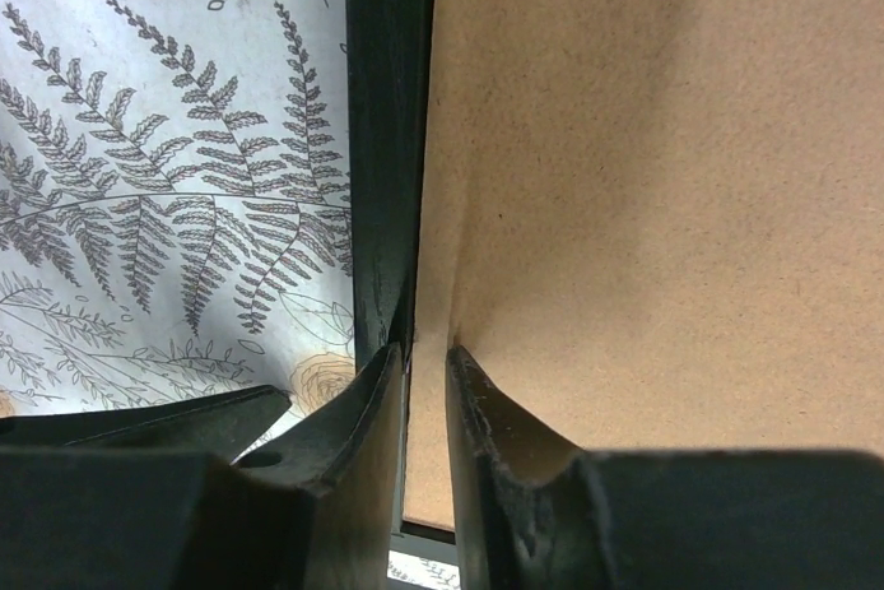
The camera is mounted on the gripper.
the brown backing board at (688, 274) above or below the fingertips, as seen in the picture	above
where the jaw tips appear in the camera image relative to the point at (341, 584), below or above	above
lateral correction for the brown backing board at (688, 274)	right
